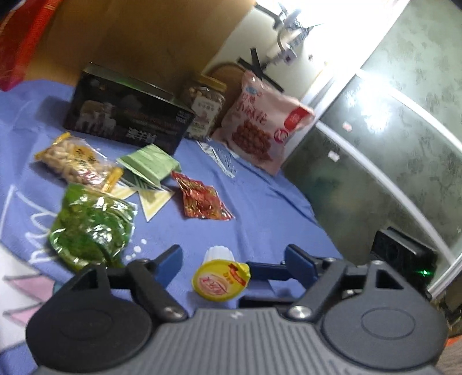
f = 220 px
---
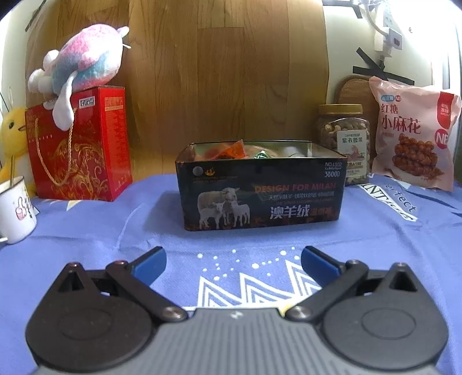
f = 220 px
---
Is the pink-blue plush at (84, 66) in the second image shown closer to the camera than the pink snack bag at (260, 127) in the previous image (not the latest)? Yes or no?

Yes

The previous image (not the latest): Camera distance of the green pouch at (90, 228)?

13.5 centimeters

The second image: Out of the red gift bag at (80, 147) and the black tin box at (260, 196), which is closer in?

The black tin box

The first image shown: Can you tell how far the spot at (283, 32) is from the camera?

49.1 centimeters

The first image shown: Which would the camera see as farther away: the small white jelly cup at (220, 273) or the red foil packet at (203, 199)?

The red foil packet

